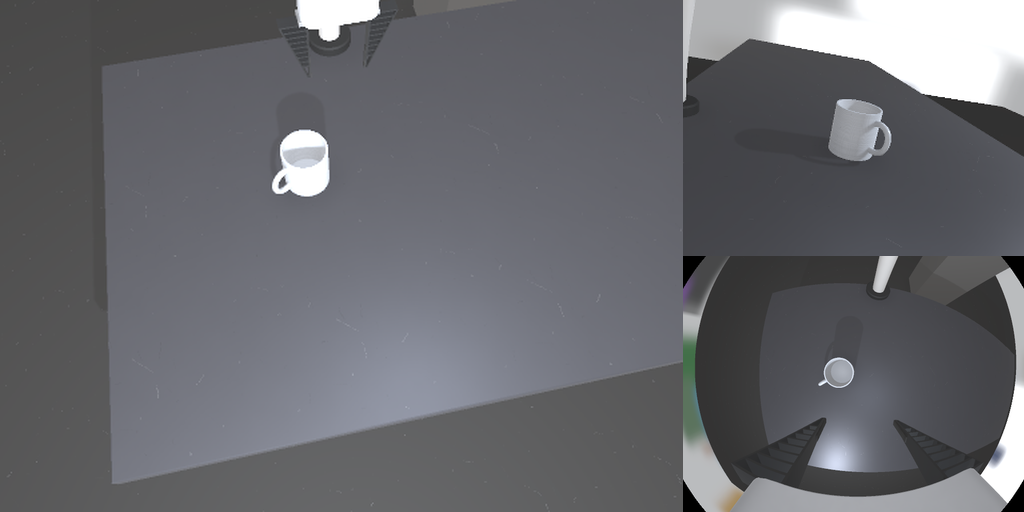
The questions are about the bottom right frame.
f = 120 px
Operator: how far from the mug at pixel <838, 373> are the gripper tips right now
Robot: 0.299 meters.
